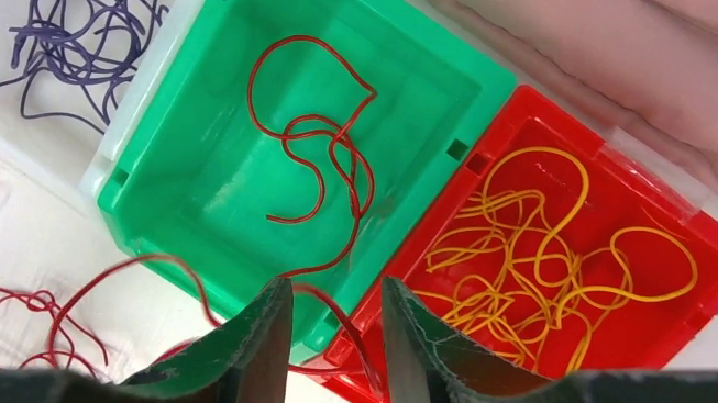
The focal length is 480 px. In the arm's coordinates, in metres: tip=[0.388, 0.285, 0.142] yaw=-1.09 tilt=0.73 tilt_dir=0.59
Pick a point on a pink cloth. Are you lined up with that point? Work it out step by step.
Pink cloth: pixel (666, 46)
Spot straight below the gripper: (352, 239)
Error right in the picture ≈ 0.151 m
Error up in the picture ≈ 0.092 m
Picture right, in the arm's axes = (cos(yaw), sin(yaw)) = (cos(-1.09), sin(-1.09)) = (0.462, -0.887)
Picture up, in the arm's axes = (-sin(yaw), cos(yaw)) = (0.887, 0.462)
Move = error right × picture right + error up × picture up = 0.151 × (0.462, -0.887) + 0.092 × (0.887, 0.462) = (0.151, -0.091) m
Target = tip + move = (0.388, 0.285) + (0.151, -0.091) = (0.539, 0.194) m
Length of the move = √(0.151² + (-0.091)²) = 0.176 m
Lined up (within 0.02 m)? 0.176 ≥ 0.02, so no
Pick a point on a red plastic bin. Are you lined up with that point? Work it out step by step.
Red plastic bin: pixel (644, 332)
Spot straight below the gripper: (352, 239)
Error right in the picture ≈ 0.130 m
Error up in the picture ≈ -0.037 m
Picture right, in the arm's axes = (cos(yaw), sin(yaw)) = (cos(-1.09), sin(-1.09)) = (0.462, -0.887)
Picture up, in the arm's axes = (-sin(yaw), cos(yaw)) = (0.887, 0.462)
Move = error right × picture right + error up × picture up = 0.130 × (0.462, -0.887) + (-0.037) × (0.887, 0.462) = (0.027, -0.132) m
Target = tip + move = (0.388, 0.285) + (0.027, -0.132) = (0.415, 0.153) m
Length of the move = √(0.027² + (-0.132)²) = 0.135 m
Lined up (within 0.02 m)? 0.135 ≥ 0.02, so no
